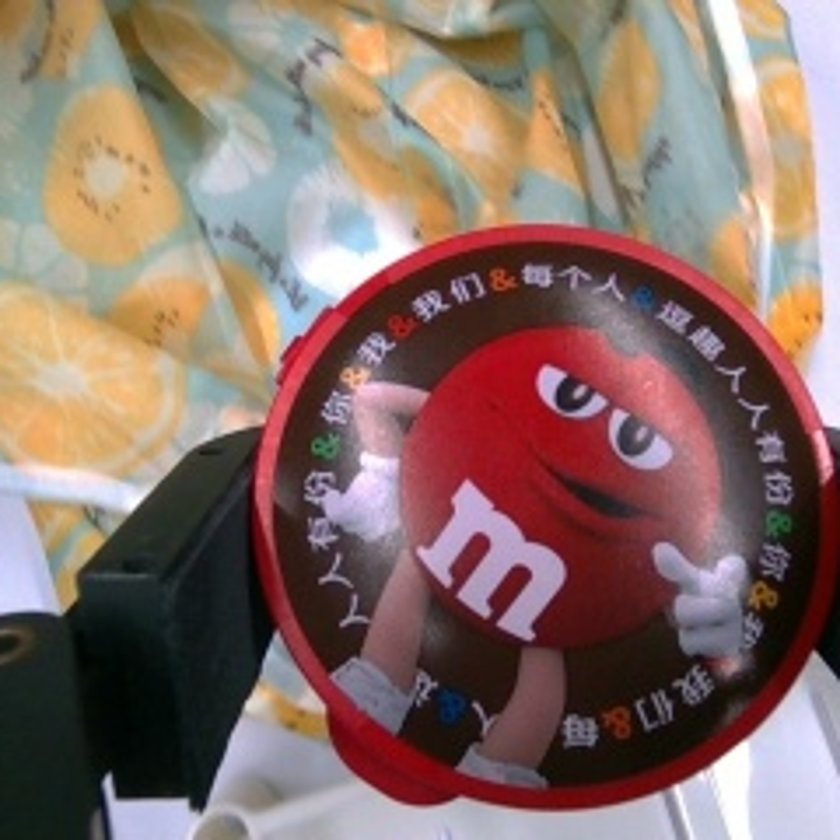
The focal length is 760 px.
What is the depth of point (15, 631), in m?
0.07
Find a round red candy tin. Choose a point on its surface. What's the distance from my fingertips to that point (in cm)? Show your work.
Where the fingertips would meet: pixel (523, 478), depth: about 11.2 cm
Round red candy tin: pixel (544, 481), depth: about 8.3 cm
Forward = object depth - fingertip depth = 8.3 - 11.2 = -2.9 cm
Right of the fingertips: about 0.0 cm
Down from the fingertips: about -0.2 cm
Straight-line distance = sqrt(forward^2 + right^2 + down^2) = sqrt((-2.9)^2 + 0.0^2 + (-0.2)^2) = 2.9 cm
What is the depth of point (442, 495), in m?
0.08
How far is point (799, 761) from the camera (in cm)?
22.5
